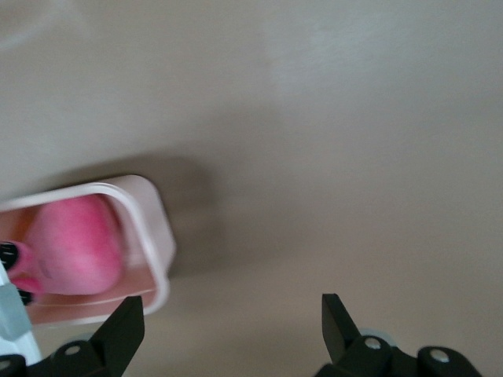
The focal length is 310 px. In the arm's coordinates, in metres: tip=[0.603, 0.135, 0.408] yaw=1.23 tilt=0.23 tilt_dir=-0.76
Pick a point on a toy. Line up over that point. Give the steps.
Toy: pixel (75, 248)
Spot straight below the gripper: (266, 151)
Offset right in the picture ≈ -0.301 m
Offset up in the picture ≈ -0.133 m
Picture right, in the arm's axes = (cos(yaw), sin(yaw)) = (cos(1.23), sin(1.23)) = (0.334, 0.942)
Picture up, in the arm's axes = (-sin(yaw), cos(yaw)) = (-0.942, 0.334)
Move = offset right × picture right + offset up × picture up = -0.301 × (0.334, 0.942) + (-0.133) × (-0.942, 0.334) = (0.025, -0.328) m
Target = tip + move = (0.603, 0.135) + (0.025, -0.328) = (0.628, -0.193) m
Length of the move = √(0.025² + (-0.328)²) = 0.329 m
Already lined up (within 0.02 m)? 0.329 ≥ 0.02, so no
